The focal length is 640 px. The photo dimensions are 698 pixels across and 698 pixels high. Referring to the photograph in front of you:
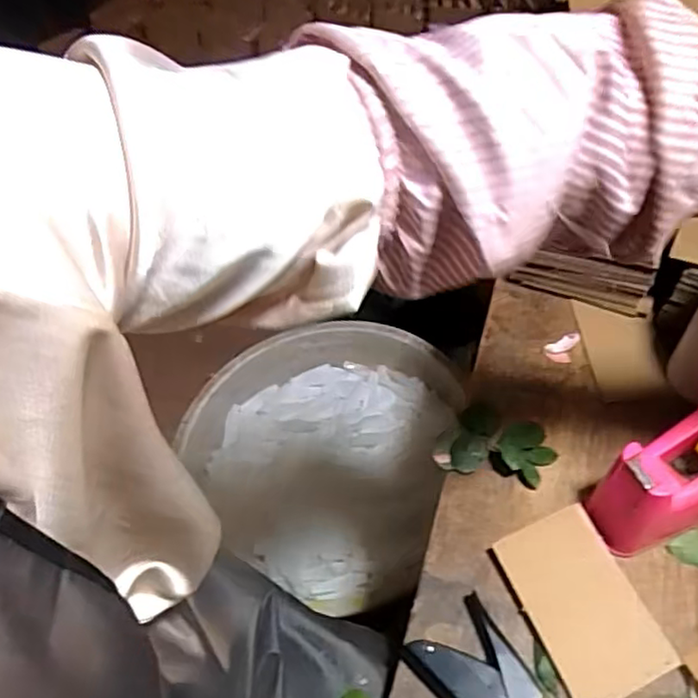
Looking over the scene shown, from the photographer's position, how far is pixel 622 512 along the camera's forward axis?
1.607 feet

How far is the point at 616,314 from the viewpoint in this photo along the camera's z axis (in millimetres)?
671

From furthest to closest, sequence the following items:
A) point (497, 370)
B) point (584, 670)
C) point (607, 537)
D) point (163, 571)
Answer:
point (497, 370)
point (607, 537)
point (584, 670)
point (163, 571)

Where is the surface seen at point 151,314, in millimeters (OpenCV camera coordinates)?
(-77, -13, 266)

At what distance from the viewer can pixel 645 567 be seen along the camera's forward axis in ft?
1.710

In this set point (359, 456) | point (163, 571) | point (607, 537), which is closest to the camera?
point (163, 571)

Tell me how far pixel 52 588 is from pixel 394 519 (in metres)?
0.829

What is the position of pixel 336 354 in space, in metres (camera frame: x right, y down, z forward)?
(-0.021, 0.012, 1.315)

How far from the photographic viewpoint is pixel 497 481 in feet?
1.919

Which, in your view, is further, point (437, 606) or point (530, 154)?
point (437, 606)

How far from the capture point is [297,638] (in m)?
0.545

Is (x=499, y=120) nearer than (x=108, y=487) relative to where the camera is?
Yes

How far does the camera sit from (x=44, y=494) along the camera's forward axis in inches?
10.05

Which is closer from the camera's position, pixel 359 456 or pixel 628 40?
pixel 628 40

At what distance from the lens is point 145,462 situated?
0.288m

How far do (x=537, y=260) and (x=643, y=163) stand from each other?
1.320 ft

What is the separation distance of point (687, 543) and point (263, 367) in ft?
2.949

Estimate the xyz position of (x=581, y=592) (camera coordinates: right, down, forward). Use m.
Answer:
(0.192, 0.201, 0.508)

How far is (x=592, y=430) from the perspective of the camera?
0.597 metres

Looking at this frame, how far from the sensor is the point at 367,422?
1162mm

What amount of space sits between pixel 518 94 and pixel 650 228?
8.9cm

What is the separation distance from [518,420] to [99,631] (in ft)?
1.439

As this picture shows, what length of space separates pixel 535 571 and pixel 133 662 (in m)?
0.339
